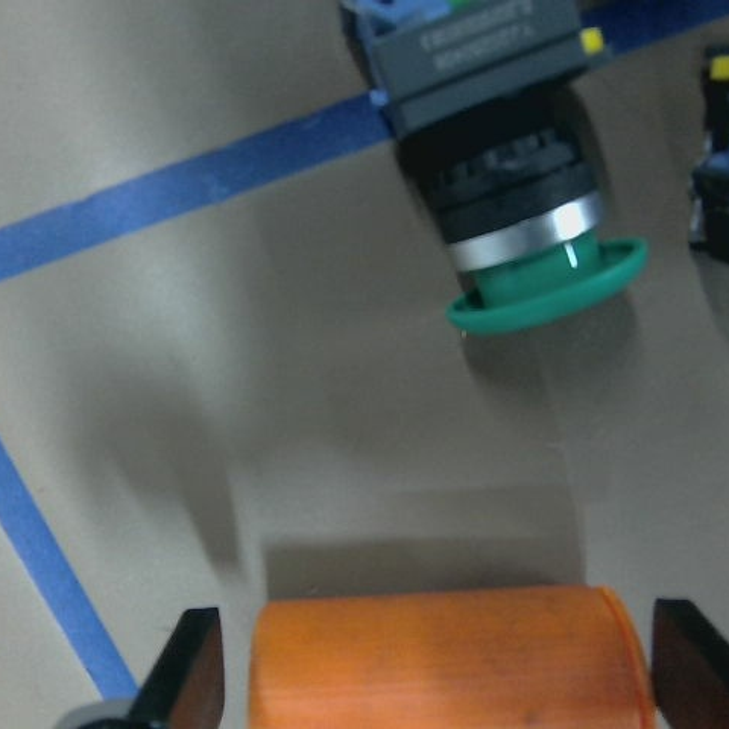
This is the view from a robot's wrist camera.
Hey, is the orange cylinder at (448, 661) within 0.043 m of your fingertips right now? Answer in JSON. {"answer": true}
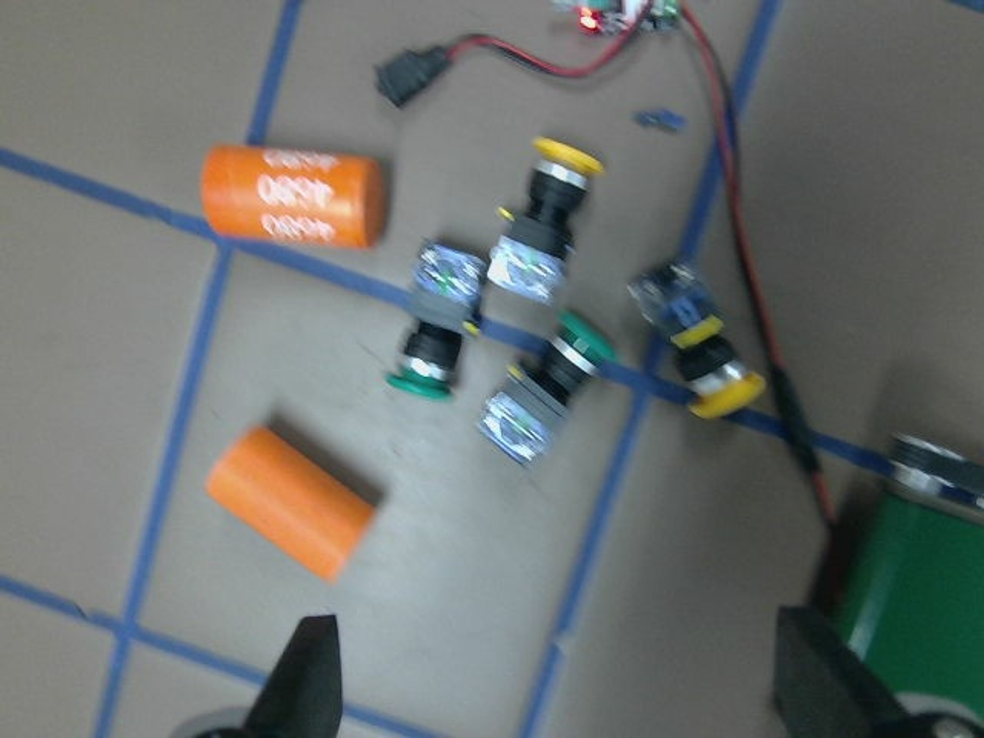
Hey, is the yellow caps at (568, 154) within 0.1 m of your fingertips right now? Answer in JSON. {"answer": false}
